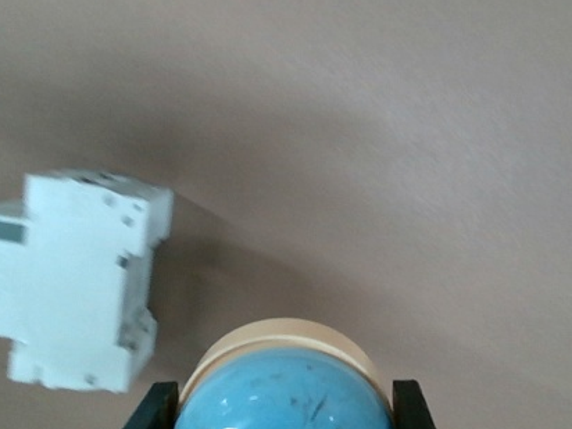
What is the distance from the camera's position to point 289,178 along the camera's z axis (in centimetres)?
22.1

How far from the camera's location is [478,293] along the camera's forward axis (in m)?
0.227

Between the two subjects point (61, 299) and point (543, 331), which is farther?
point (543, 331)

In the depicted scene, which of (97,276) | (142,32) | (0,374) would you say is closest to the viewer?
(97,276)

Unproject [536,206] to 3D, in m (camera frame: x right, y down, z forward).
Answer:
(0.106, -0.003, 0.220)

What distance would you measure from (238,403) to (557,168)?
0.549 ft

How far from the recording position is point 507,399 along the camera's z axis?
23.4 centimetres

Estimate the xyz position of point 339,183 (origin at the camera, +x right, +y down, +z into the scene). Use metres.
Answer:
(0.022, -0.013, 0.221)

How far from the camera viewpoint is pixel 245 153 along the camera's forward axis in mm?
220

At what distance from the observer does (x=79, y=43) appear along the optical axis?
216mm

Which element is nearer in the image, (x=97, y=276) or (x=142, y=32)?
(x=97, y=276)

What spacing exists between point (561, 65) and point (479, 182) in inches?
2.26

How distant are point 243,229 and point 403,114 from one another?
0.265 feet

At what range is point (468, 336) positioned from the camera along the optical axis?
0.230 meters

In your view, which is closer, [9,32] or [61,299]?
[61,299]

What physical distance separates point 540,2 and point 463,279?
118 millimetres

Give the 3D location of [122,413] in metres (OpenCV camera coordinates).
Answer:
(-0.071, 0.087, 0.240)

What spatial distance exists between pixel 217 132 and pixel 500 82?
0.117 meters

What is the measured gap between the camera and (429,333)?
230mm

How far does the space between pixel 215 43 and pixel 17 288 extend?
0.383ft

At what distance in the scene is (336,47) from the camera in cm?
21.3

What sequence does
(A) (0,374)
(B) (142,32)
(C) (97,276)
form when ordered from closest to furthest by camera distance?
(C) (97,276) → (B) (142,32) → (A) (0,374)

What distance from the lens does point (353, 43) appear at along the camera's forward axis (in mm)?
212
